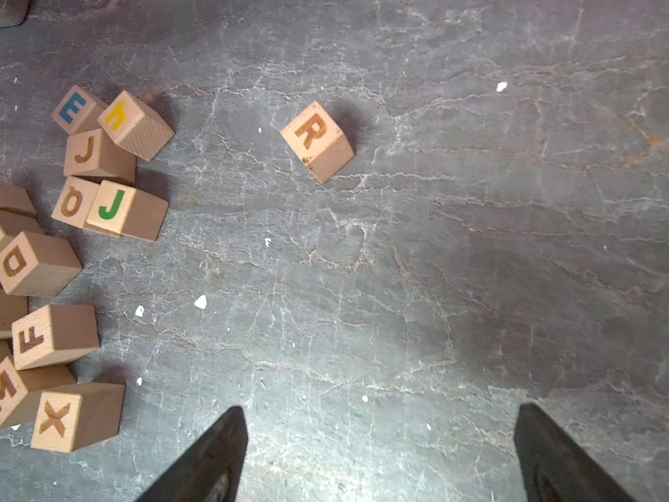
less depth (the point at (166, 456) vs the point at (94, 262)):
the point at (166, 456)
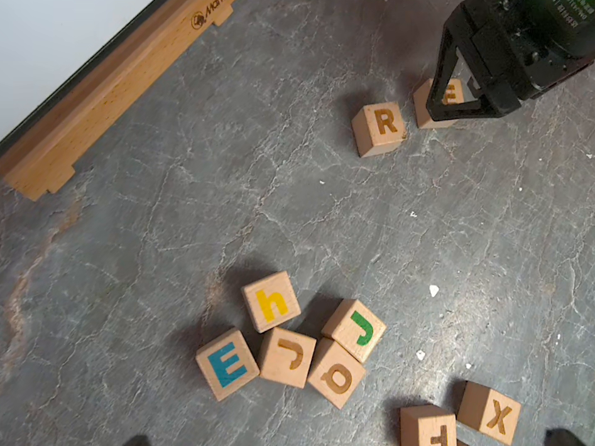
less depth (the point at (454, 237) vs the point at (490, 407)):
the point at (490, 407)
